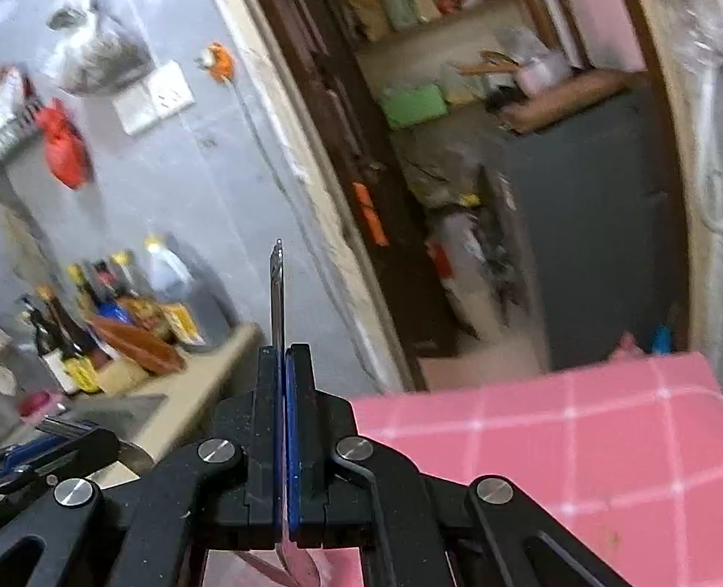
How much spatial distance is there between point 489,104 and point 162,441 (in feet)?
5.534

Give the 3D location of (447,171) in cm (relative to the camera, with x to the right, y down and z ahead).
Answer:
(40.1, -53.6, 199.2)

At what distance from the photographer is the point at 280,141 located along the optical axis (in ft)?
2.480

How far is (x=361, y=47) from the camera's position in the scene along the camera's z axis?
5.870ft

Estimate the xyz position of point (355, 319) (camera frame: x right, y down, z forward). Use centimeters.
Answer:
(-1.1, 5.2, 90.5)

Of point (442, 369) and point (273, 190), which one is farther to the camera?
point (442, 369)

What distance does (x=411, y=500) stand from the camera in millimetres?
72

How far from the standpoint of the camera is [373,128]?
155.6 cm

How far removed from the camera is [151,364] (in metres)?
0.825

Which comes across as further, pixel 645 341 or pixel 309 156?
pixel 645 341

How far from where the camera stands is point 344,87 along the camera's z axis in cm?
144.1

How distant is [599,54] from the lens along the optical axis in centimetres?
131.4

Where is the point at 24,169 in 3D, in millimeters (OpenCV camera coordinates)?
(-827, -296, 874)

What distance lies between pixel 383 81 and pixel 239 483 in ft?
6.776

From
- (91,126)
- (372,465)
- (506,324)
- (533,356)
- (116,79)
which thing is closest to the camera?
(372,465)

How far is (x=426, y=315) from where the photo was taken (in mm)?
1724

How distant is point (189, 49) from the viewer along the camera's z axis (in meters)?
0.689

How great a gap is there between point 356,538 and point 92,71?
86.1 centimetres

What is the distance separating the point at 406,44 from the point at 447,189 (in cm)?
68.1

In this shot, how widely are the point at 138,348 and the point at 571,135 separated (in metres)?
1.083

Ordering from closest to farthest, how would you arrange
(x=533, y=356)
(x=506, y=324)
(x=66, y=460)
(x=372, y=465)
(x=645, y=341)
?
(x=372, y=465) < (x=66, y=460) < (x=645, y=341) < (x=533, y=356) < (x=506, y=324)

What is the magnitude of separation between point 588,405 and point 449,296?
1.392 metres
